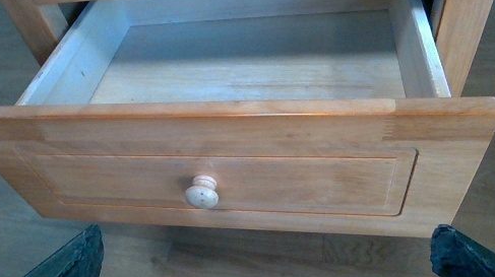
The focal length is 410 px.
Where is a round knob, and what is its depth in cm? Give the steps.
Position in the image: (201, 195)
Opposite edges: (201, 176), (201, 208)
Apparent size = 208 - 176 = 32 px
Physical size ~ 2.4 cm
Depth = focal length * physical size / apparent size = 410 * 2.4 / 32 = 30.8 cm
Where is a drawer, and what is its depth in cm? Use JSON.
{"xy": [218, 78], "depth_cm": 44.9}
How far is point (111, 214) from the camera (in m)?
0.37
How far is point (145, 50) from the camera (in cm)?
50.6
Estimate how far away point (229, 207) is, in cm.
33.0
